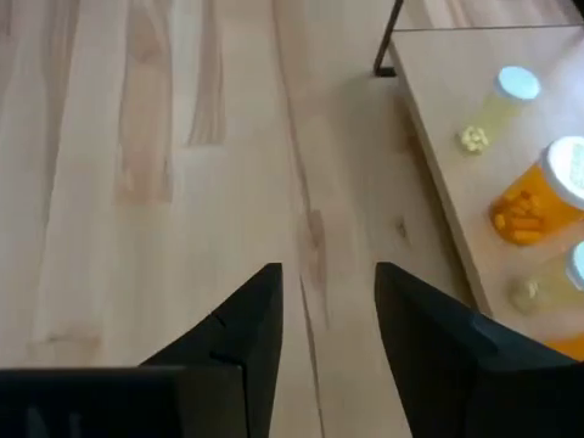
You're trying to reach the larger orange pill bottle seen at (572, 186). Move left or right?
Right!
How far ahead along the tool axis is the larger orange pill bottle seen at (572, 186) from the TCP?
Roughly 96 millimeters.
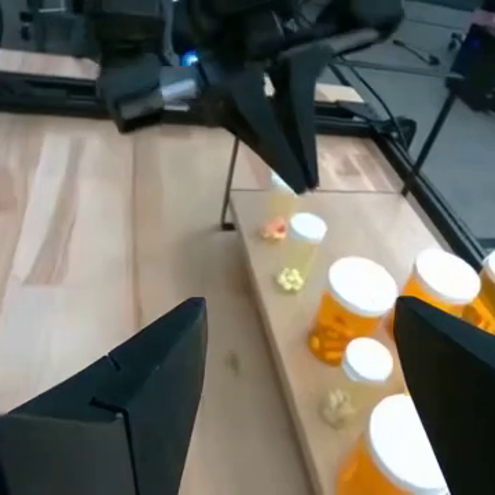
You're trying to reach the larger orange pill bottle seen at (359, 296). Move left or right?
Right!
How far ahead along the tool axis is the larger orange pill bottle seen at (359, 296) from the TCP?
Roughly 145 millimeters.
